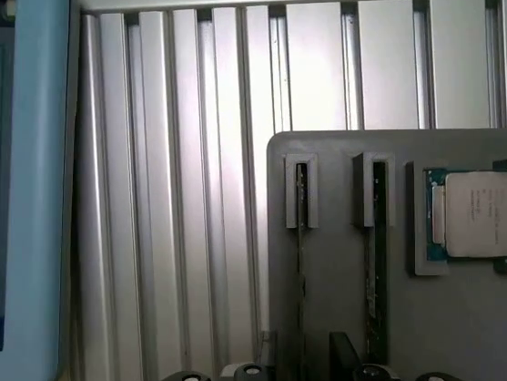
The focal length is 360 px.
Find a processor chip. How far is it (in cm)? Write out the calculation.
Position in the image: (481, 199)
Edge pixels: (483, 171), (483, 257)
Size in pixels = 257 - 171 = 86 px
Actual size ≈ 4.2 cm
Depth = focal length · actual size / size in pixels = 360 · 4.2 / 86 = 17.6 cm
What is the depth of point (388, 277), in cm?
16.6
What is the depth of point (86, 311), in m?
0.196
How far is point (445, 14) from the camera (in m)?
0.197
